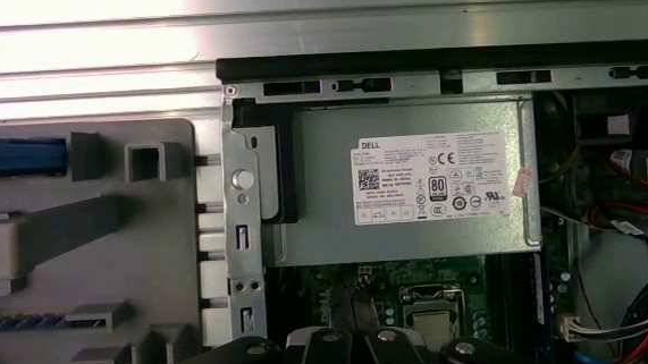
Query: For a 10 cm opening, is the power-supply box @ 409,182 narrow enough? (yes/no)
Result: yes
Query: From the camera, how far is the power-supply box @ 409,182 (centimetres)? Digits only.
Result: 22.1
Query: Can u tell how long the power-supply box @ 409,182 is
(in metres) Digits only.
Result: 0.117
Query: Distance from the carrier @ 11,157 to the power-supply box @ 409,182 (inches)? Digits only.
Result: 9.4
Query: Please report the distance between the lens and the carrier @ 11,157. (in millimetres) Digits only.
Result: 273
